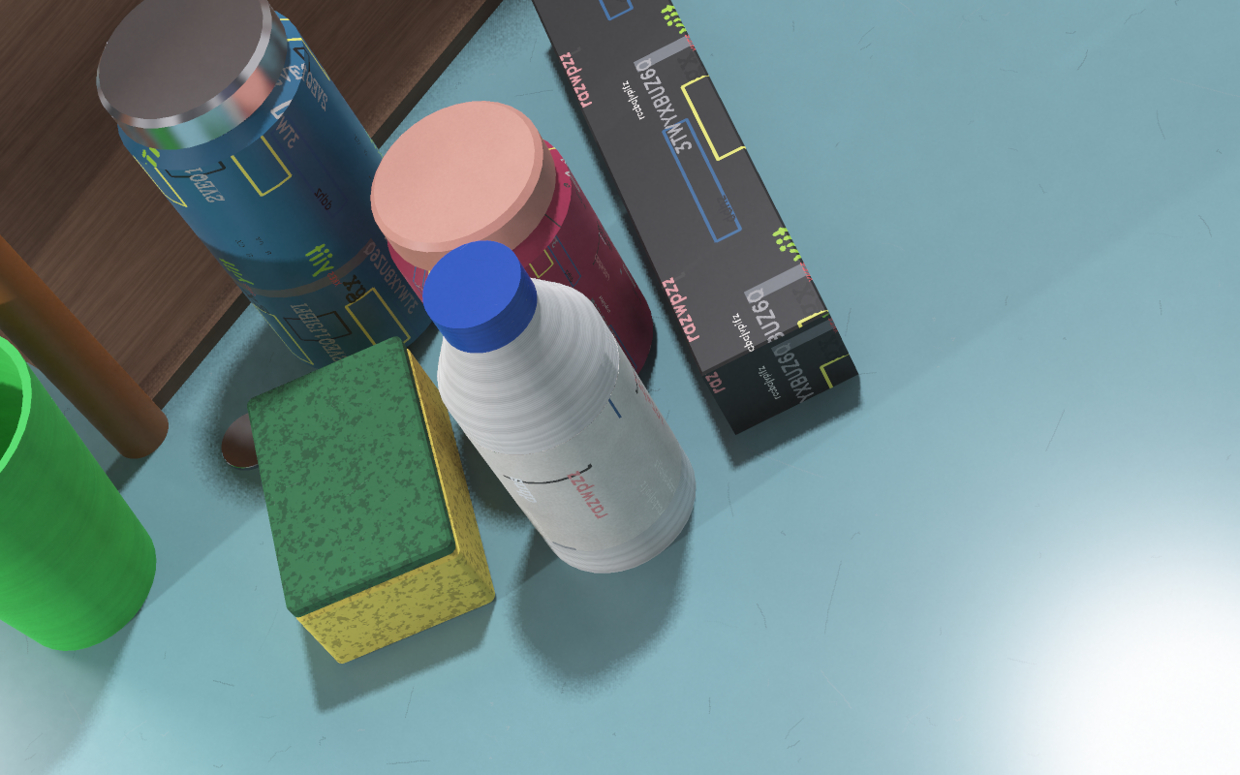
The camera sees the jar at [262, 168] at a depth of 0.78 m.
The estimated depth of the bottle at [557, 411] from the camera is 0.73 m.
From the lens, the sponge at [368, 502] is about 0.79 m away.
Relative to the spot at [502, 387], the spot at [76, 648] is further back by 0.13 m.
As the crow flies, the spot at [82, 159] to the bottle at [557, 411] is 0.32 m.
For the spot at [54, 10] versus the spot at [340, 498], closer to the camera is the spot at [340, 498].
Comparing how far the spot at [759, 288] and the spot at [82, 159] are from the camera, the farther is the spot at [82, 159].
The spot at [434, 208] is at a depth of 0.76 m.
